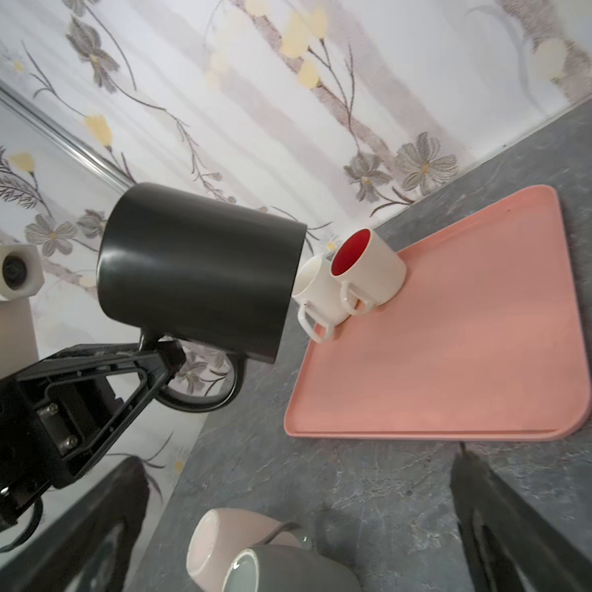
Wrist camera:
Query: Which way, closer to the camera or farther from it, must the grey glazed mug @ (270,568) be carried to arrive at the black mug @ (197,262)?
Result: closer
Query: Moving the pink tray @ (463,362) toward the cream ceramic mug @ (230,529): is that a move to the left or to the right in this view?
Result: left
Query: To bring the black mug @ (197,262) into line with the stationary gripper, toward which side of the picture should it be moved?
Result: right
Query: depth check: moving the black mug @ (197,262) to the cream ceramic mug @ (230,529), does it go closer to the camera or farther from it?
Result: farther
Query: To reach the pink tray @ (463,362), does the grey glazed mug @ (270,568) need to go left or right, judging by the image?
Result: right
